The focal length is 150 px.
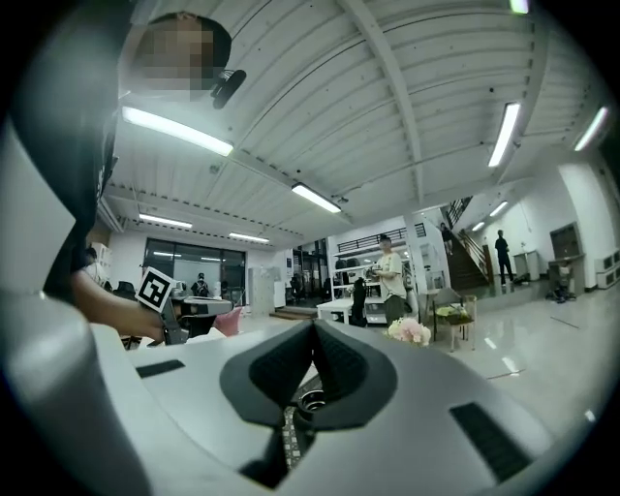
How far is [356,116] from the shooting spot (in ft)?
4.262

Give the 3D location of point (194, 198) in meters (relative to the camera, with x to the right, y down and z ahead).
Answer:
(-2.366, -1.020, 2.364)

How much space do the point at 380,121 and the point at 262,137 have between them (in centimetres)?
144.7

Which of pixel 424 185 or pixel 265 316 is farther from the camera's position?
pixel 265 316

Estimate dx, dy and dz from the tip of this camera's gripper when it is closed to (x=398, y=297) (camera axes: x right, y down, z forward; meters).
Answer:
(1.128, 0.585, 1.597)

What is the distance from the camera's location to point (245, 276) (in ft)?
17.250

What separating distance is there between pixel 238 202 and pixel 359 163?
2.446 meters

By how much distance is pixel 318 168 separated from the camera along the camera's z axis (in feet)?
6.991

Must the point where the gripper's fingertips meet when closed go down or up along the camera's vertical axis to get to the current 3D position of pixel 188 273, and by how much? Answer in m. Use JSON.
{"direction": "down", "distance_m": 0.756}

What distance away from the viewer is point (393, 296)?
173.3 cm

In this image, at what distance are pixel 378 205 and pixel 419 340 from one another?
3.656 metres

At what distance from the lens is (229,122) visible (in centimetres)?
119.6

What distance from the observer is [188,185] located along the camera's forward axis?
6.576 feet

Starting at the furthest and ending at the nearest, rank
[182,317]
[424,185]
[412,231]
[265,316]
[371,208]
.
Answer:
[265,316], [371,208], [412,231], [424,185], [182,317]

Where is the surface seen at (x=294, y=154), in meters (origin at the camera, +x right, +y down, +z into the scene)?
(-0.262, -1.319, 1.822)

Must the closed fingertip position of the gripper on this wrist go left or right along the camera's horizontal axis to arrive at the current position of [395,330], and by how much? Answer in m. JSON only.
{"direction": "right", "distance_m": 0.274}

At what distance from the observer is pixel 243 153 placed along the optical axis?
1641mm

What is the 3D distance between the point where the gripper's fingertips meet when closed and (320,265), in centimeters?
586.9

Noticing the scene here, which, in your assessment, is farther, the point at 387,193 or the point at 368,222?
the point at 368,222

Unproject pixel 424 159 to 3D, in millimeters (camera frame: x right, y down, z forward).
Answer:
(1762, -1416, 1755)

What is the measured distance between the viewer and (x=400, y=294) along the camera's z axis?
1.693 meters

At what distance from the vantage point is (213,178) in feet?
6.579

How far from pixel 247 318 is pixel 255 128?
5.236 metres

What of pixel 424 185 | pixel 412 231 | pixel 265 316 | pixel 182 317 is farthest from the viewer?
pixel 265 316

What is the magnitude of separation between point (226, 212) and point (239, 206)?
469mm

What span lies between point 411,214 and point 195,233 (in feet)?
20.796
